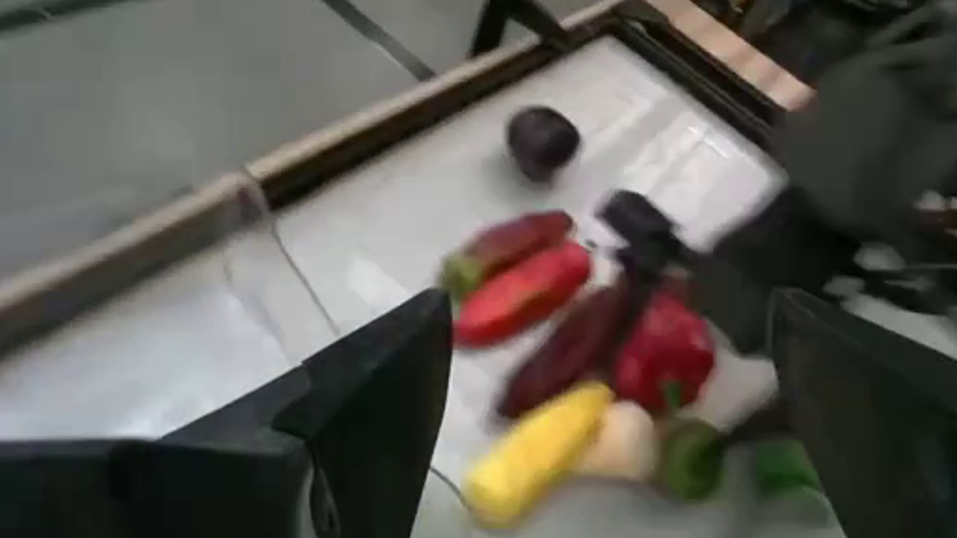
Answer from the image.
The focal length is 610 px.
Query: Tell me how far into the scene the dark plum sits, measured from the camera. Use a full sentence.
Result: Measured from the camera, the dark plum is 50.5 centimeters away.
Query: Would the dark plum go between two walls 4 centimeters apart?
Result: nope
